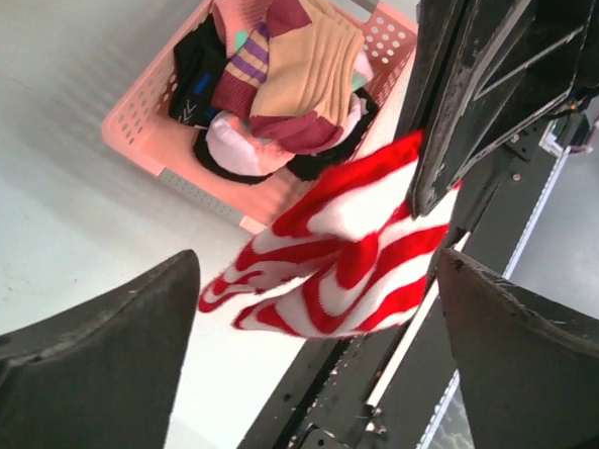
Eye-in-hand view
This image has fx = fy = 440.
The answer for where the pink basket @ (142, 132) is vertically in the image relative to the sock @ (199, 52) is down.
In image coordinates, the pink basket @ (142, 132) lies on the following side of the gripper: left.
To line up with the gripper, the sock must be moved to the right in this image.
